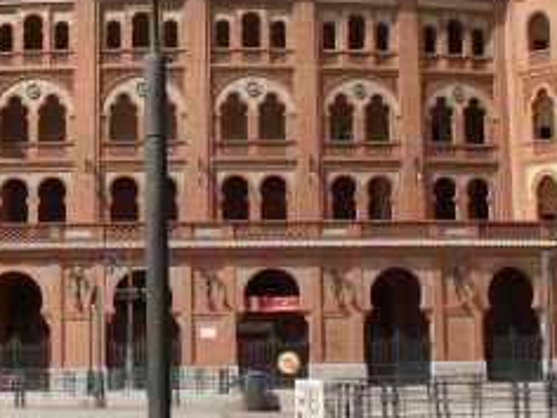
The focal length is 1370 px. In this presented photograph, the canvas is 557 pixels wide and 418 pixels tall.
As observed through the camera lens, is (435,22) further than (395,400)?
Yes

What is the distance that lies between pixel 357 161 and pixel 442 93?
16.3 ft

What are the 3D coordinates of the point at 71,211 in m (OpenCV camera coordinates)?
(-8.23, 0.10, 54.08)

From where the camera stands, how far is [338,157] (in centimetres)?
5595

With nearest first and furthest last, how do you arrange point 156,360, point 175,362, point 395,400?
point 156,360
point 395,400
point 175,362

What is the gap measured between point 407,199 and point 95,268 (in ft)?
43.3

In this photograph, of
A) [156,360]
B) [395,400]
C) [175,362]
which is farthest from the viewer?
[175,362]

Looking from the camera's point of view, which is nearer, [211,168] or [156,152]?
[156,152]

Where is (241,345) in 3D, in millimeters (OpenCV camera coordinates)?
(-1429, 5217, 52720)

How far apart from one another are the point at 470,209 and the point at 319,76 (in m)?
8.55

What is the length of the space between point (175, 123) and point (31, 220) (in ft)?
22.9

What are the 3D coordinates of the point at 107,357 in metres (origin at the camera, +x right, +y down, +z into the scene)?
(-6.60, 5.71, 52.64)

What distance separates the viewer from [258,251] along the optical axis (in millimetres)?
51790

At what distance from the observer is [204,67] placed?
180ft

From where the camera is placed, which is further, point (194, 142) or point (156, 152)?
point (194, 142)

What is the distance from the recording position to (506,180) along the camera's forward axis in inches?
2284

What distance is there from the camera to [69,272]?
51423 mm

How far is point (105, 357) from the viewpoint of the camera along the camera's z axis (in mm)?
50628

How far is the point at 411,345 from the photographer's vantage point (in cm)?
5280

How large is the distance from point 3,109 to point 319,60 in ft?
43.3

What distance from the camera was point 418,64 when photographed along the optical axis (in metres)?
57.1

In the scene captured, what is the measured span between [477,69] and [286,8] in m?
8.62

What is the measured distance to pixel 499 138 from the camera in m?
58.2
